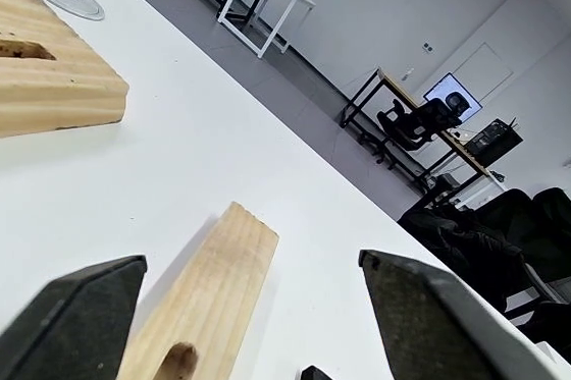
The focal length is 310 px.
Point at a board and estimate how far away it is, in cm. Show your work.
Pixel: (177, 362)
Edges: (148, 318), (236, 351)
Span in pixels = sqrt((236 - 148)^2 + (351 - 318)^2) = 94 px
True span: about 3.7 cm
Depth = focal length * true span / span in pixels = 310 * 3.7 / 94 = 12.2 cm
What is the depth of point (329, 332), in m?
0.200
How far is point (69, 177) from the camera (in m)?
0.159
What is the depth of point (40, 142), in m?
0.162
